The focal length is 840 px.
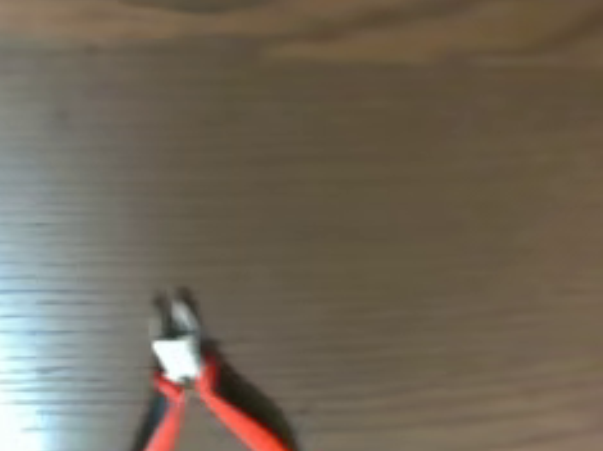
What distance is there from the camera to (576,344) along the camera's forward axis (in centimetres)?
36.7

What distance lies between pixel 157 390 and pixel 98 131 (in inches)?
4.12

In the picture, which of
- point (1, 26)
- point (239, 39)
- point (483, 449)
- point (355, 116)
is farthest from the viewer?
point (483, 449)

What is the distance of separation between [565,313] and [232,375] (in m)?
0.136

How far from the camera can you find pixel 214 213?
30.3 centimetres

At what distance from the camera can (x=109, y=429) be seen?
12.55 inches

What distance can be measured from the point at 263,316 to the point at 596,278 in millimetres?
134

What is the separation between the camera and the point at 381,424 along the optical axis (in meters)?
0.354

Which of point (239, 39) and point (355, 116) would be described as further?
point (355, 116)

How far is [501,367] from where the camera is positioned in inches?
14.20

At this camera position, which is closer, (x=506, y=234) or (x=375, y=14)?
(x=375, y=14)

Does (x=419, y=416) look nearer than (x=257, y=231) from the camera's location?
No

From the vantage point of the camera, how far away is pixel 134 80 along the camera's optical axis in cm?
27.9

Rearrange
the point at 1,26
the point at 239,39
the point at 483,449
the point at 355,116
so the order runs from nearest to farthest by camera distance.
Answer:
1. the point at 1,26
2. the point at 239,39
3. the point at 355,116
4. the point at 483,449

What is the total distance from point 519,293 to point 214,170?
13.4 cm

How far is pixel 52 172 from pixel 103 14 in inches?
2.23

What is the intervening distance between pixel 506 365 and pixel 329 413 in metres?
0.074

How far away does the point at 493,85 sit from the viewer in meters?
0.319

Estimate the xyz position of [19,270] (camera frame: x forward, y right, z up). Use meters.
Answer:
(0.287, -0.101, -0.016)

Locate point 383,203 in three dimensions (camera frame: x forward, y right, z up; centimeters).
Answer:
(32.2, 2.8, 0.8)

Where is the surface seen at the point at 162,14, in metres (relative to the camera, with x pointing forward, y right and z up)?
(0.275, -0.046, 0.070)

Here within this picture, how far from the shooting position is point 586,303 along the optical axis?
36.2 cm

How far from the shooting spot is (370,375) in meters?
0.345
